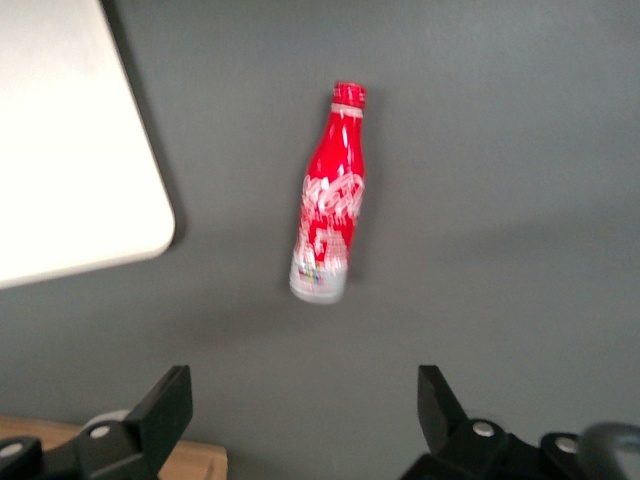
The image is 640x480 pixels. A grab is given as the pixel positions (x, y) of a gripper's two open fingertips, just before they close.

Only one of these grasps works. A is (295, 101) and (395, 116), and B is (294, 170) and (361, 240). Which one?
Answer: B

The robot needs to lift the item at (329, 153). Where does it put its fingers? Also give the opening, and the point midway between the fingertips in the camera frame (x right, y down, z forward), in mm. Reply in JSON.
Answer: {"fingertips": [[291, 189], [371, 202]], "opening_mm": 73, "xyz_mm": [7, -41, 352]}

